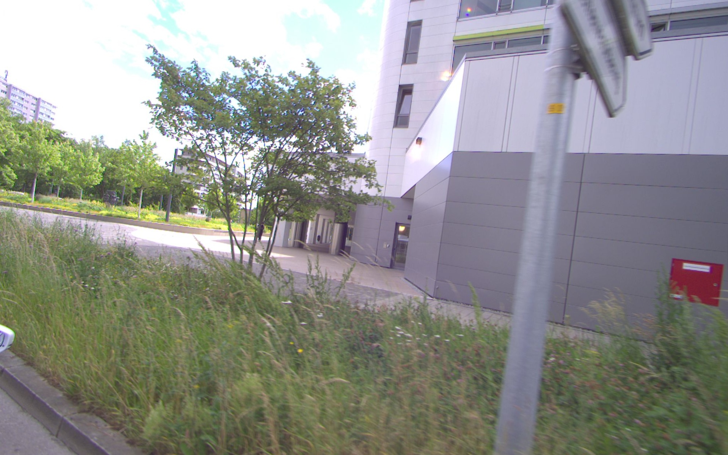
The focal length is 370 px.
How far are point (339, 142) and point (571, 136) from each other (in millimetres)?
4312

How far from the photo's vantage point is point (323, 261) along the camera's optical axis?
60.7ft

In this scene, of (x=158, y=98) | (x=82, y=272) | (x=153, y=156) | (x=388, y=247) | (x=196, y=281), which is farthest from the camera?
(x=153, y=156)

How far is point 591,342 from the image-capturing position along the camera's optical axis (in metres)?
6.68

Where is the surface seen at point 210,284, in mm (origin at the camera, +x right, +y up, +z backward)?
(-2545, -743, -6148)

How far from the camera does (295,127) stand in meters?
5.01

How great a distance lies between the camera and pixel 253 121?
536cm

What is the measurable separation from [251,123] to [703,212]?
8158 millimetres

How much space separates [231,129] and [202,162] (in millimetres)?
791

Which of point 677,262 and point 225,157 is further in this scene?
point 677,262

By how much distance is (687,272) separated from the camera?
699cm

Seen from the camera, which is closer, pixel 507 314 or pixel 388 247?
pixel 507 314

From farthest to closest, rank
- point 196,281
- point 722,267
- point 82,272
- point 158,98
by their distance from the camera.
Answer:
point 722,267
point 196,281
point 158,98
point 82,272

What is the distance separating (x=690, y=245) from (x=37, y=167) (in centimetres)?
4246

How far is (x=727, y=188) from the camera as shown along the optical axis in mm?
6799

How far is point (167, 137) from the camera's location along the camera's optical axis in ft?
18.2

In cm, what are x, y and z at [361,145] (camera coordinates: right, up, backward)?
(-8, 151, -637)

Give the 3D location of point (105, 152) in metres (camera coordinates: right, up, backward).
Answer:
(-39.31, 12.28, -56.44)

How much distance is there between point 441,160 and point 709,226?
5827mm

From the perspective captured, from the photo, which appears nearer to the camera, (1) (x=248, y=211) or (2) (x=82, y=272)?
(2) (x=82, y=272)

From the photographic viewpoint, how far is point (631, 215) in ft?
24.5

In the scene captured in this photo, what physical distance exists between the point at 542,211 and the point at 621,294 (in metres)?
7.26

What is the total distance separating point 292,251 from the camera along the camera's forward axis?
22555 mm
